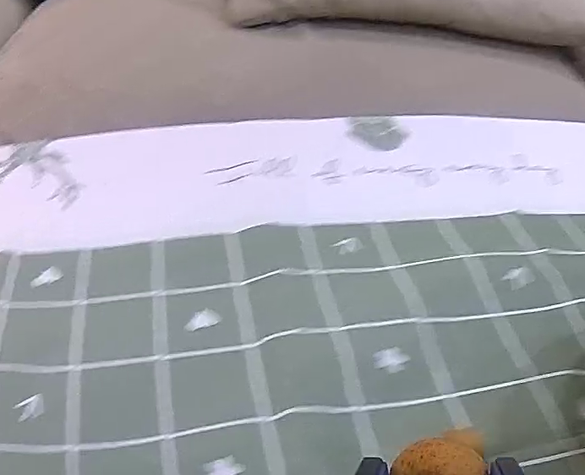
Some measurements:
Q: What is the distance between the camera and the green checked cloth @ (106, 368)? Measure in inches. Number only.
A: 12.3
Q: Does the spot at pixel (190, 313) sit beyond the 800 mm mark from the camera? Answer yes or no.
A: No
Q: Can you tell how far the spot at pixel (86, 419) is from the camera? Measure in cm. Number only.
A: 28.6
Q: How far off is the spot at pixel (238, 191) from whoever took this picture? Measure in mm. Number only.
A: 439
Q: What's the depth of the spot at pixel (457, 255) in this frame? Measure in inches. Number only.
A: 15.3
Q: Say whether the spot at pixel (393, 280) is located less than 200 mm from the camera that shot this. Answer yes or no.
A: No
